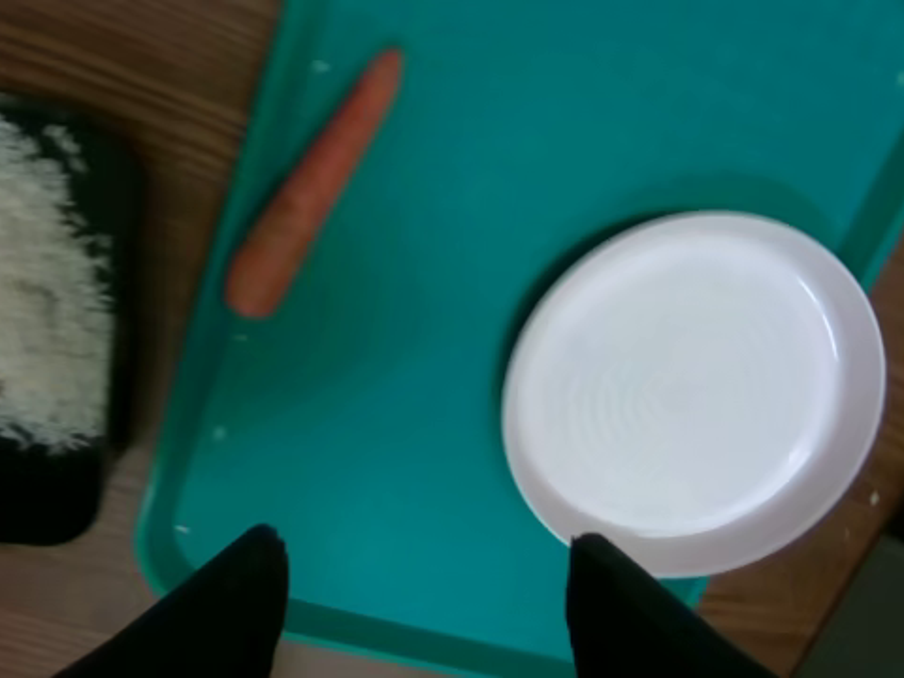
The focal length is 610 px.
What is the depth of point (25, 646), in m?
0.324
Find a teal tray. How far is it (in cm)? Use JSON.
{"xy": [601, 113], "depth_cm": 27.9}
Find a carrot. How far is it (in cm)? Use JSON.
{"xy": [266, 262], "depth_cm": 25.5}
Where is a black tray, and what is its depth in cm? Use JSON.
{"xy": [19, 498], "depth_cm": 29.1}
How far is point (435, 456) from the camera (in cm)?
31.8
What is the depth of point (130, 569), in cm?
31.9
